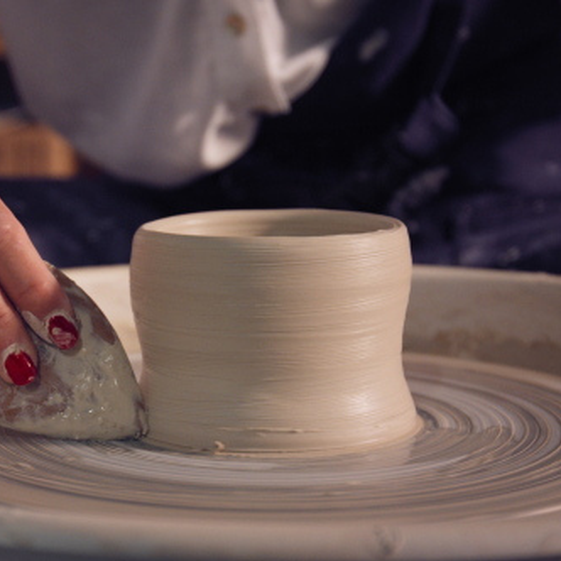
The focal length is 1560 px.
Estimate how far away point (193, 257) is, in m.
0.60
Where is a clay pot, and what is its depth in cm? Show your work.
Pixel: (272, 332)
Edge pixels: (134, 311), (401, 345)
Size in pixels = sqrt((401 - 134)^2 + (345 - 311)^2) = 269 px
Physical size: about 10.5 cm
Depth = focal length * physical size / size in pixels = 1560 * 10.5 / 269 = 60.9 cm
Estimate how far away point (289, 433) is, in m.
0.61
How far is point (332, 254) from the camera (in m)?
0.60
